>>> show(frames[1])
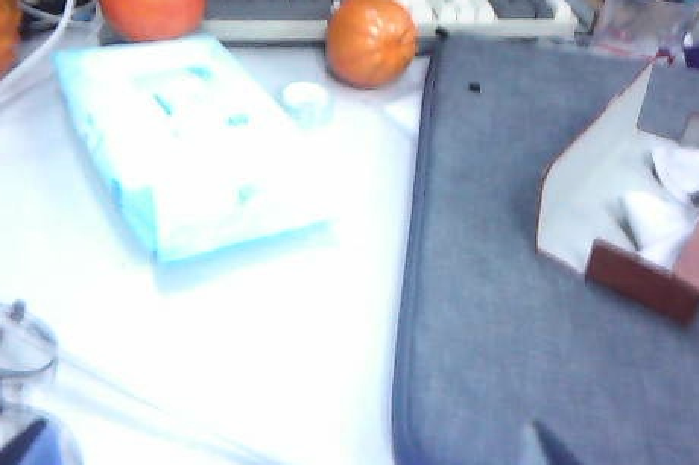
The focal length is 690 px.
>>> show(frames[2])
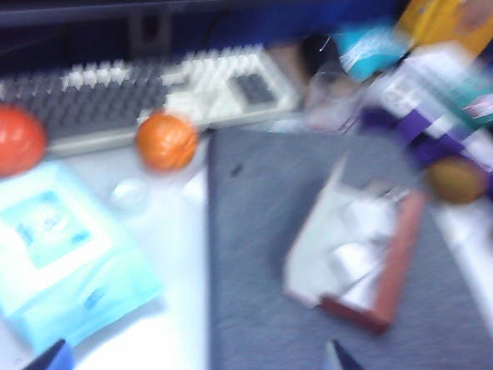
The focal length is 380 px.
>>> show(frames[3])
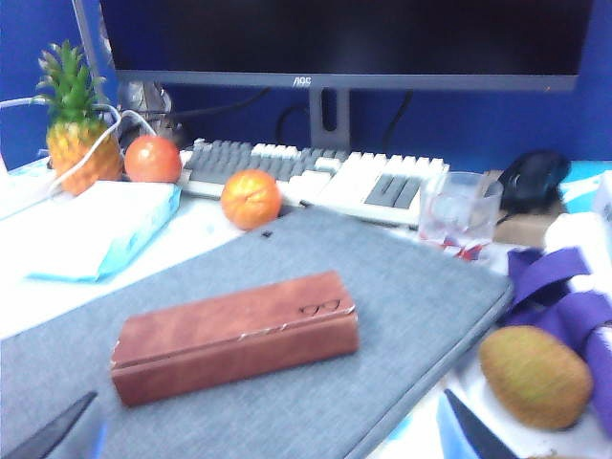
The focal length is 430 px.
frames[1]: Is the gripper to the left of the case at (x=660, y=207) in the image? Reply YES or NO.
YES
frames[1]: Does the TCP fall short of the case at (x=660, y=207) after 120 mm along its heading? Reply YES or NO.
YES
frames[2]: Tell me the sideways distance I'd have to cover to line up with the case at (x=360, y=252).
right 136 mm
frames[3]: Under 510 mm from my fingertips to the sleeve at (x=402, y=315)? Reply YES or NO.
YES
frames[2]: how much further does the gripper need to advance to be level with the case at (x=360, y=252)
about 246 mm
